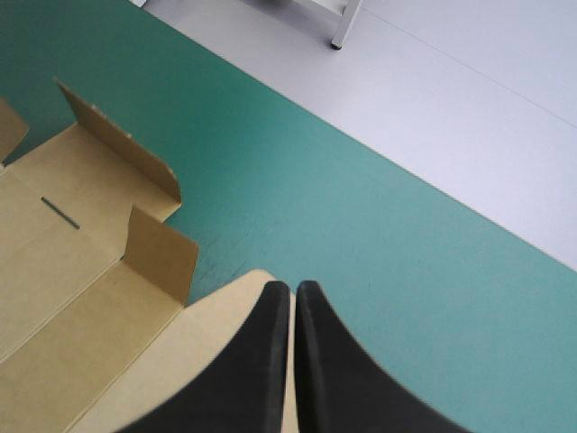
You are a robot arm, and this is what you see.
Please compare the surface at (x=363, y=244) and the surface at (x=282, y=20) and say which is nearer to the camera.
the surface at (x=363, y=244)

In terms of distance to the camera, which is greater: the surface at (x=149, y=166) or the surface at (x=76, y=52)?
the surface at (x=76, y=52)

Say the depth of the surface at (x=263, y=298). Round it.
11 cm

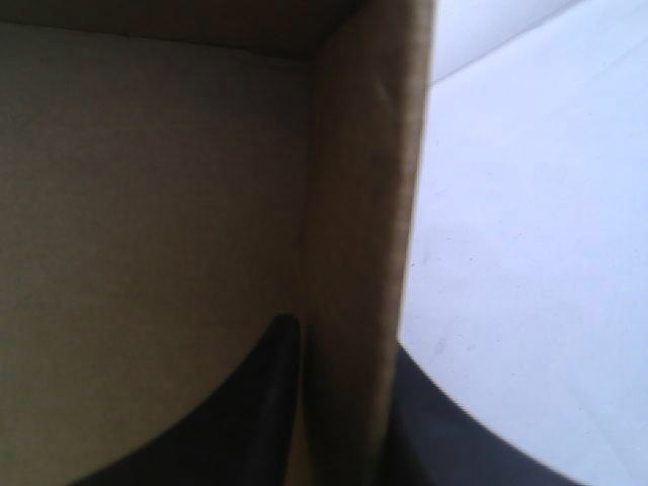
Say the depth of the surface at (x=631, y=188). Round it.
33 cm

